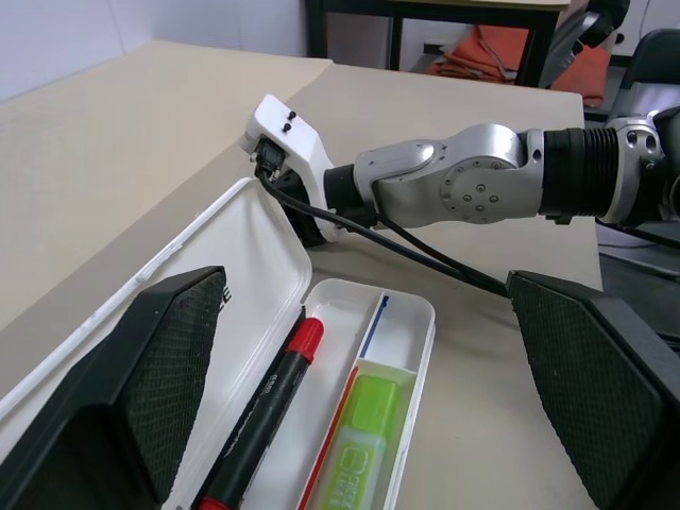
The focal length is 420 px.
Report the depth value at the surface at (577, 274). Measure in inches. 12.5
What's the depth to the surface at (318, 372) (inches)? 10.3
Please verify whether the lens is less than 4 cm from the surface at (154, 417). no
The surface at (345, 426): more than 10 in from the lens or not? no
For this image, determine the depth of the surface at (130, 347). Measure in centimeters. 6.3
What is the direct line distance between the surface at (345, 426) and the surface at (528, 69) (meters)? 1.022
